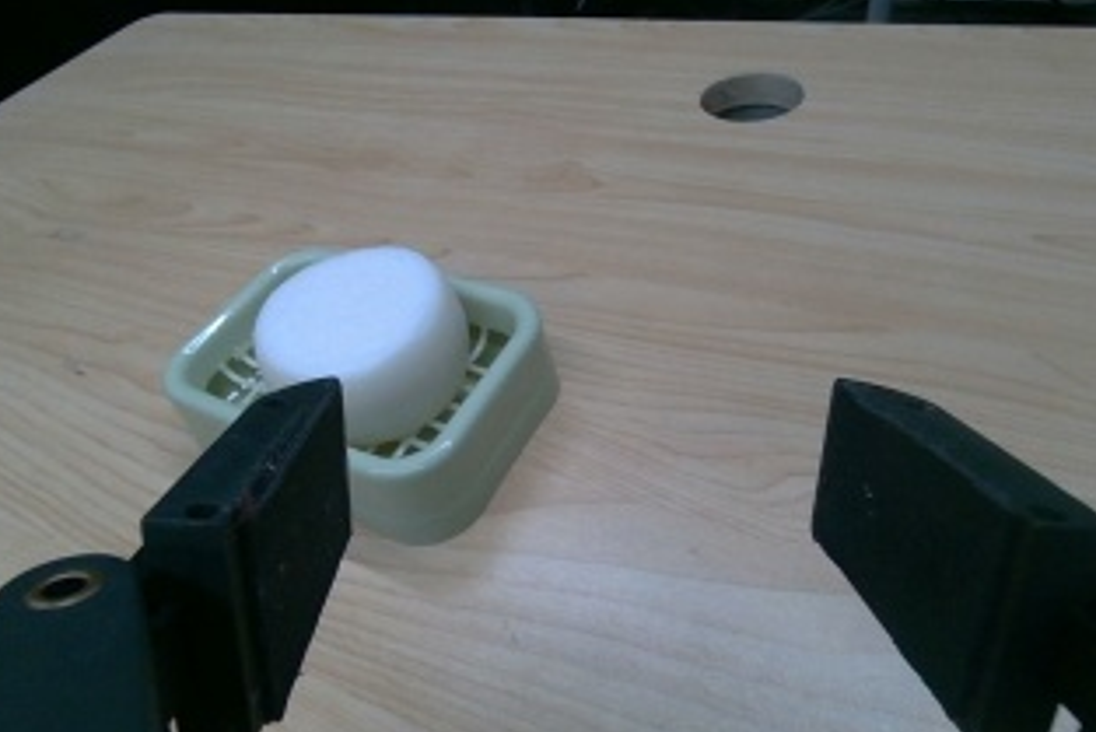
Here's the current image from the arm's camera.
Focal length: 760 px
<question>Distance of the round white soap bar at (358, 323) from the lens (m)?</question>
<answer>0.23 metres</answer>
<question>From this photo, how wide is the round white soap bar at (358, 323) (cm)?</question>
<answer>6 centimetres</answer>
